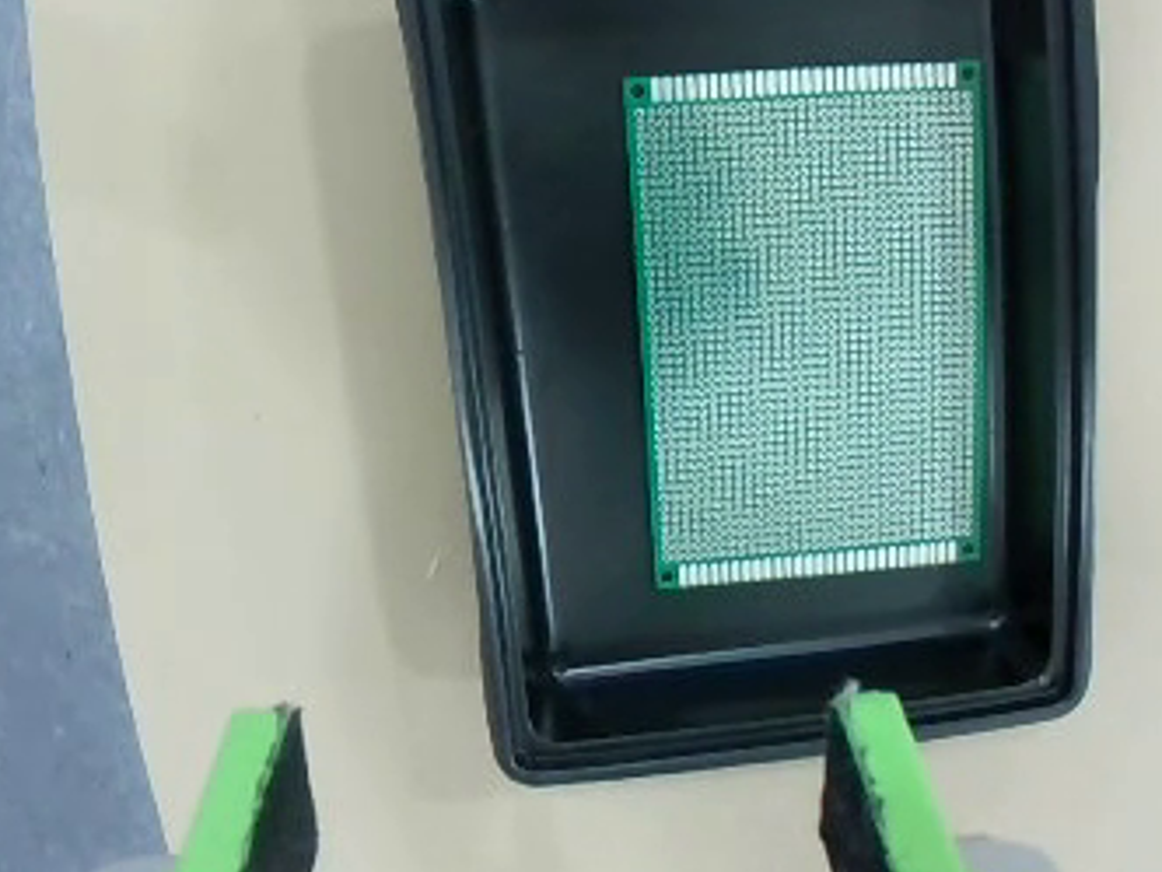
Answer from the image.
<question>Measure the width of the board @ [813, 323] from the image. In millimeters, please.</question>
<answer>About 79 mm, judging by the image.</answer>
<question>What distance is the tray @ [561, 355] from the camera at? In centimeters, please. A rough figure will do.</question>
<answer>Around 28 cm.</answer>
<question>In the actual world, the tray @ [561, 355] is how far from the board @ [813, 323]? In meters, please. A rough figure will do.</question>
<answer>My estimate is 0.06 m.</answer>
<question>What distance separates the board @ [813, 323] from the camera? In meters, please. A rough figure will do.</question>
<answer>Looks like 0.28 m.</answer>
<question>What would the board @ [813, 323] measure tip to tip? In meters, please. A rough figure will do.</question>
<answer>I'd guess 0.12 m.</answer>
